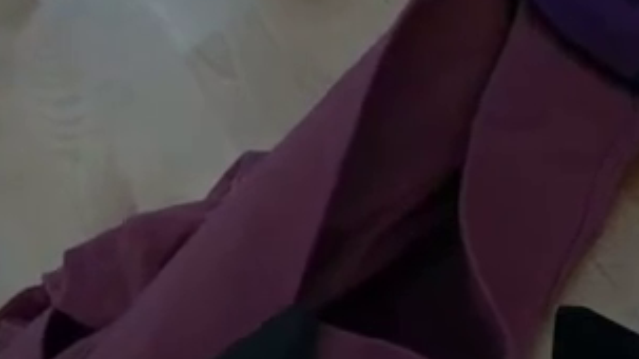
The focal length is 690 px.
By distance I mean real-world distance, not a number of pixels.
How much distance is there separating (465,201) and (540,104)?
0.123ft

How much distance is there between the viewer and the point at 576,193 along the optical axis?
0.18 meters

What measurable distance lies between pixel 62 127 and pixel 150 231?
13.4cm

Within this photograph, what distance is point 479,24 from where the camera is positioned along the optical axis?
6.91 inches

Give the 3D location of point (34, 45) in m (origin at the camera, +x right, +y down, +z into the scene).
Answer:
(-0.134, -0.063, 0.337)

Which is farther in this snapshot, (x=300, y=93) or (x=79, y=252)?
(x=300, y=93)

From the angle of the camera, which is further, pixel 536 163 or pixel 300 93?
pixel 300 93

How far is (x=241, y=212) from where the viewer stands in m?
0.15

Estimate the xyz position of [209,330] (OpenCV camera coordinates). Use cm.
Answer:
(-2.4, 3.3, 15.2)

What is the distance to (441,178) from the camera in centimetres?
17.3

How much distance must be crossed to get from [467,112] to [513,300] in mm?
49

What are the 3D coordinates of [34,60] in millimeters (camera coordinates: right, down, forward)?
(-132, -55, 331)

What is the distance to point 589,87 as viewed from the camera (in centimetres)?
17.9

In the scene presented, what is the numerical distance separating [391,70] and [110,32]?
0.652ft

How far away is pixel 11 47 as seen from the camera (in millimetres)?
344

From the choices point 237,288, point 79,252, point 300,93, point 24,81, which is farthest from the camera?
point 24,81

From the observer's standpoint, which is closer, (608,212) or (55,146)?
(608,212)

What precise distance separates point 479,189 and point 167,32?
0.618 ft

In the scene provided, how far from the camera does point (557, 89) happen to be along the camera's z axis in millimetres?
177

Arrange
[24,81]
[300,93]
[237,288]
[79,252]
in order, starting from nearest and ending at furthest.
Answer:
1. [237,288]
2. [79,252]
3. [300,93]
4. [24,81]

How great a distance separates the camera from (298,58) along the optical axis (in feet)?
0.88

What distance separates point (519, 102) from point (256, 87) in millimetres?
122

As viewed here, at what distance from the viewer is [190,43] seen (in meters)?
0.30
